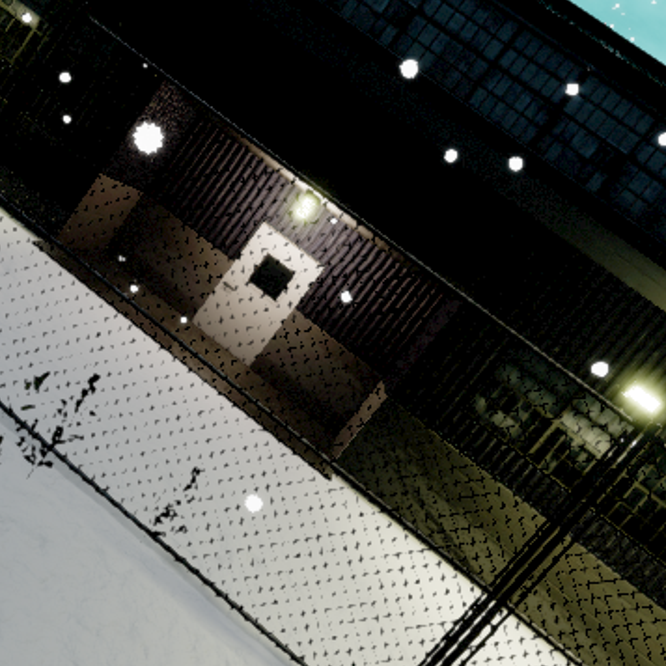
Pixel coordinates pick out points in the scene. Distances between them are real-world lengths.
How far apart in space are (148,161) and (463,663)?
31.3ft

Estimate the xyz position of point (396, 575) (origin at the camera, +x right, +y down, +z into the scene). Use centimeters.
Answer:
(76, 310, 788)

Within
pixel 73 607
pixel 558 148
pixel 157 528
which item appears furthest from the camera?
pixel 558 148

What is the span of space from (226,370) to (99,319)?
9.05 feet

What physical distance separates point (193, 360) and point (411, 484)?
402cm

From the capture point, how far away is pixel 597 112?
9.33 metres

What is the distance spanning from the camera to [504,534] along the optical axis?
31.9 ft

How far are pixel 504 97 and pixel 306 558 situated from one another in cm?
728

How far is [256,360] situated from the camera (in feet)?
38.5

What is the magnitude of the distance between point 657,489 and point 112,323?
8.61m

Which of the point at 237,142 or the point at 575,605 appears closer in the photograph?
the point at 575,605

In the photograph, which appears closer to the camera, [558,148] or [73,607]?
[73,607]

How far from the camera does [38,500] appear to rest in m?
4.19

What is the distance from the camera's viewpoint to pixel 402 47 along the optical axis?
938 cm

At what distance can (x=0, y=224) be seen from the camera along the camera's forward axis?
29.4 feet

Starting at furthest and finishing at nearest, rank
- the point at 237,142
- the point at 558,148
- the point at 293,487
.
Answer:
the point at 237,142, the point at 558,148, the point at 293,487

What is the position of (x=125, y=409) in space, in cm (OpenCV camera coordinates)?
(-234, 85, 649)

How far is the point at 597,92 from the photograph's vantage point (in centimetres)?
931

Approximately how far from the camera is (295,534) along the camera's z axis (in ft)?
22.4

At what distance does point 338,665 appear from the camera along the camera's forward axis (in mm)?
5179

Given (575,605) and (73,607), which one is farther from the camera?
(575,605)

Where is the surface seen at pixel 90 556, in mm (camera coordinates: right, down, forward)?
(-1726, 1574, 4097)

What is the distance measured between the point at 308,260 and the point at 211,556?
7261 millimetres
